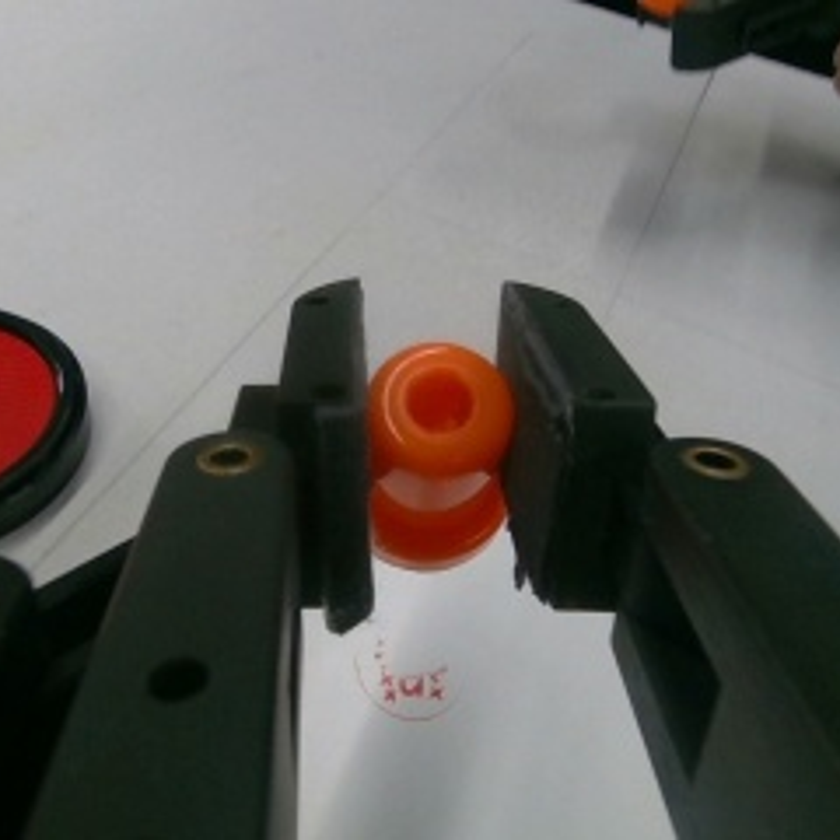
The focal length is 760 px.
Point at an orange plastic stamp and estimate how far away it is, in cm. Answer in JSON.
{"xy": [435, 393], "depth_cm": 9.6}
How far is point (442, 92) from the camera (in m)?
0.337
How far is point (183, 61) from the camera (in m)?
0.321
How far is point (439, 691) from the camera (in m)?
0.162
